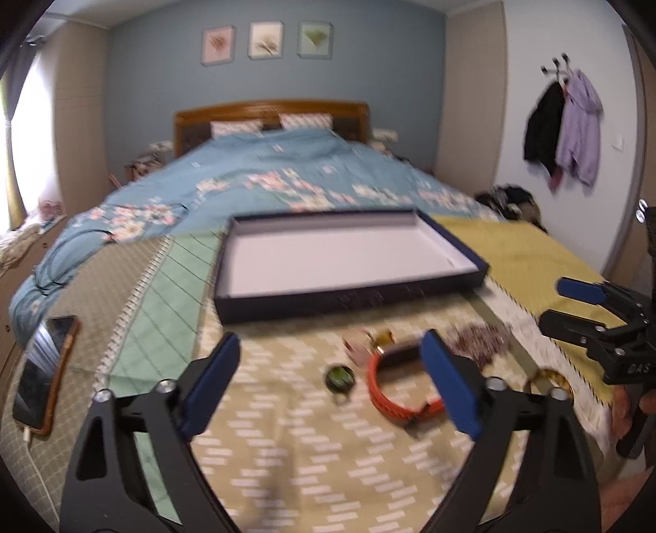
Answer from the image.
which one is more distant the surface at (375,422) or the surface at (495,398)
the surface at (375,422)
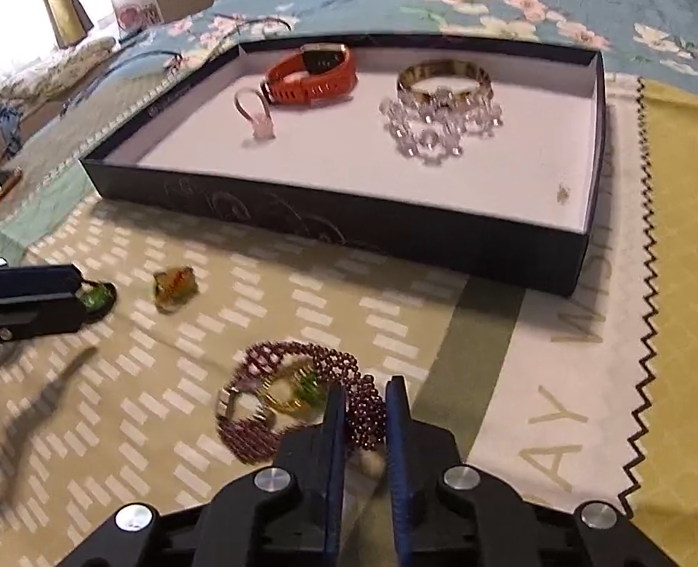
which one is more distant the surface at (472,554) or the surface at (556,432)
the surface at (556,432)
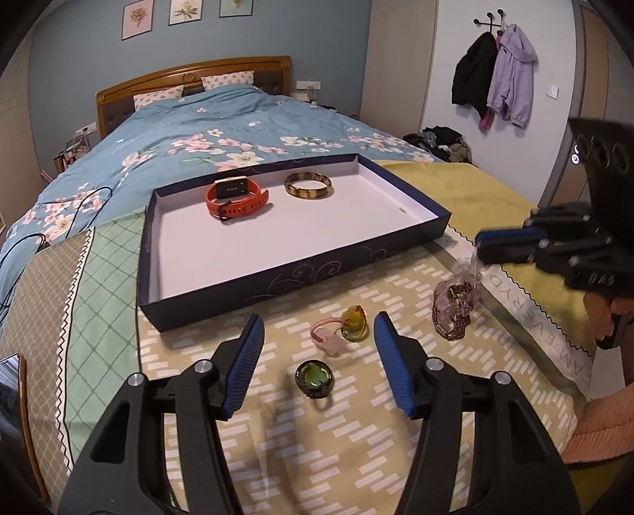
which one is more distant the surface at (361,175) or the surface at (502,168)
the surface at (502,168)
